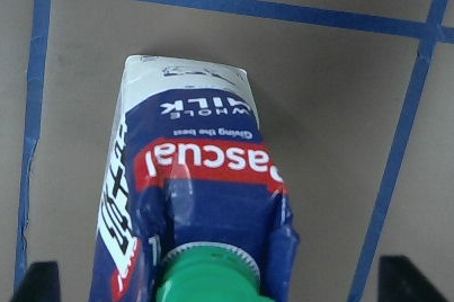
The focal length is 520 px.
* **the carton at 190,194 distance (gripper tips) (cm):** 2.4
